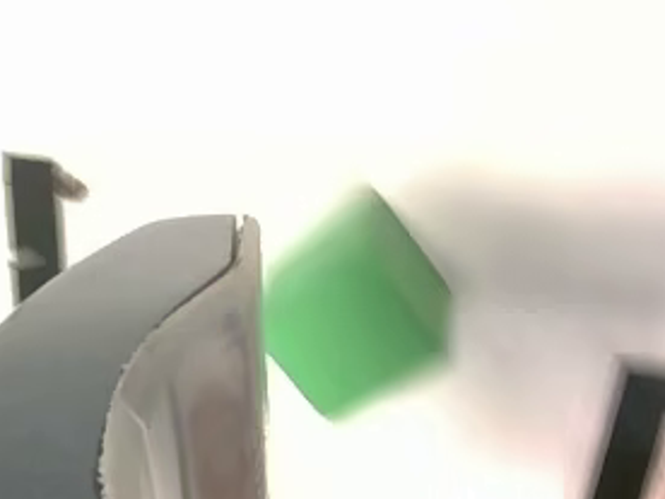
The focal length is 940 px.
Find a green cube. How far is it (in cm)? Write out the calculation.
Position in the image: (355, 300)
Opposite edges: (302, 243), (403, 378)
Size in the image = sqrt((403 - 302)^2 + (378 - 243)^2) = 169 px
Actual size ≈ 4.7 cm
Depth = focal length * actual size / size in the image = 940 * 4.7 / 169 = 26.1 cm
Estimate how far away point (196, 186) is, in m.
0.280
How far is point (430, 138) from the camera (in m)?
0.259
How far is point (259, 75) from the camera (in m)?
0.262
